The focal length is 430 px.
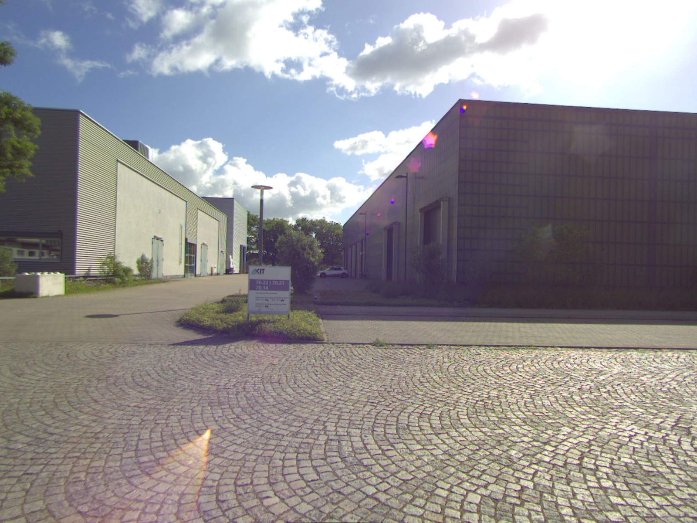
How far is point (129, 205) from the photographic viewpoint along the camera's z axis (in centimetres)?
2865

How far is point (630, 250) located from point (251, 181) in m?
21.8

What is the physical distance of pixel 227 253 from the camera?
215 feet

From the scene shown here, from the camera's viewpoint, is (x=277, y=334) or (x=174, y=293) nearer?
(x=277, y=334)

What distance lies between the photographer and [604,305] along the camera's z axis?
1642cm

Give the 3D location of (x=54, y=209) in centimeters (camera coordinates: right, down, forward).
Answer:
(-1490, -252, 2145)

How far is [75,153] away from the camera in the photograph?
21656 millimetres

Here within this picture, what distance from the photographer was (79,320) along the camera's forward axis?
906 cm

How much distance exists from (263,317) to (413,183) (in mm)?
25477

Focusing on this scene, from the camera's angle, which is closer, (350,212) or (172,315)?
(172,315)

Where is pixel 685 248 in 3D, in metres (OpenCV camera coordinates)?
(19.50, -0.74, 25.26)

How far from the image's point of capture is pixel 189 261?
147 feet

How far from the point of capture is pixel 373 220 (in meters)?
50.0

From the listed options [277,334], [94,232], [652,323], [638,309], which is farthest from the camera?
[94,232]

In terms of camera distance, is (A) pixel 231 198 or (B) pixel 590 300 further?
(A) pixel 231 198

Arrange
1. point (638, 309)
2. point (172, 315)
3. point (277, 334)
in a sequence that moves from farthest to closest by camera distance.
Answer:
point (638, 309) → point (172, 315) → point (277, 334)

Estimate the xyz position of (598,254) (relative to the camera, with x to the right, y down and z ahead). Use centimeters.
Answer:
(1214, -34, 2113)

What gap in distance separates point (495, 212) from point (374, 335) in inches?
705

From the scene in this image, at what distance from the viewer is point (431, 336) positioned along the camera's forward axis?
8508mm

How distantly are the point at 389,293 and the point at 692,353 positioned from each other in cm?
1086

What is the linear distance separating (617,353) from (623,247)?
814 inches

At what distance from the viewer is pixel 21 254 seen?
21.2 metres

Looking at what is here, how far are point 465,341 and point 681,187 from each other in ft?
80.7
